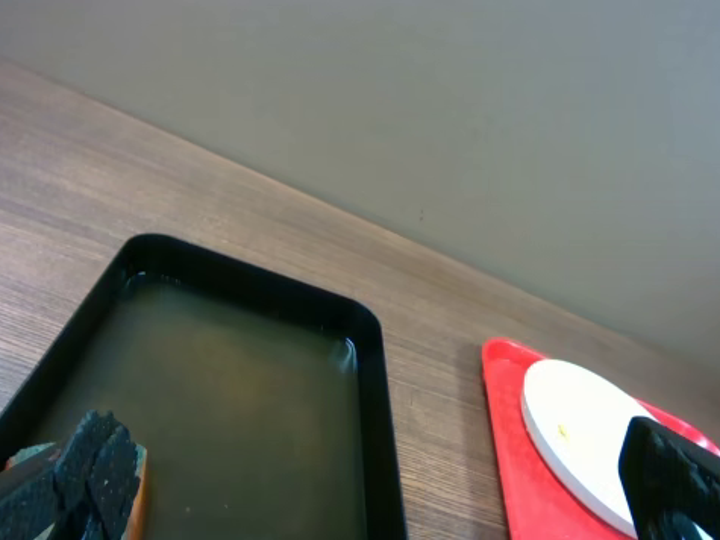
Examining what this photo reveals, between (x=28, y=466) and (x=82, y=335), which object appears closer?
(x=28, y=466)

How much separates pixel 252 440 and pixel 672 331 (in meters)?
0.669

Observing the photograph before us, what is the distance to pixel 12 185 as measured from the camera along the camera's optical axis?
0.381 m

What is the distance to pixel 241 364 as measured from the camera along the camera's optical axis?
326 millimetres

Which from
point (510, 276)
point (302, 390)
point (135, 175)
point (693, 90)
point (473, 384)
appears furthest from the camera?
point (510, 276)

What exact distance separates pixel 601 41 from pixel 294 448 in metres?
0.515

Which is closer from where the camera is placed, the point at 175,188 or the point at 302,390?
the point at 302,390

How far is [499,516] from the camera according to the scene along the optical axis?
321 millimetres

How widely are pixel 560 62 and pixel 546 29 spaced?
39mm

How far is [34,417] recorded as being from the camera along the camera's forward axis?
0.235m

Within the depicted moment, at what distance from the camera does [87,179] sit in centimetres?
42.9

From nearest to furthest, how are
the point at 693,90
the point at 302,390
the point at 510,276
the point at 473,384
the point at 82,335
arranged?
the point at 82,335 → the point at 302,390 → the point at 473,384 → the point at 693,90 → the point at 510,276

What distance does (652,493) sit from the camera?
82mm

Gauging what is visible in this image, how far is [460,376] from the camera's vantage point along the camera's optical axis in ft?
1.416

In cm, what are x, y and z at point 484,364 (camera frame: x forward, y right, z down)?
(44.1, 11.3, 8.6)

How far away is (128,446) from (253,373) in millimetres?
232

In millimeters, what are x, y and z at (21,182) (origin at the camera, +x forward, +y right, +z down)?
(387, -262, -67)

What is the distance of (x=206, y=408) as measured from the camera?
0.287 meters

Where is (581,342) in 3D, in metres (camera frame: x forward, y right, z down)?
(0.607, 0.278, 0.091)

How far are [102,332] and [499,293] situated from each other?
461 mm

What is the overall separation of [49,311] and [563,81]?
0.534 m

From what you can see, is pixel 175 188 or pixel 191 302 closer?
pixel 191 302

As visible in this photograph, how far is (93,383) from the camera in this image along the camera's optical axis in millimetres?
269
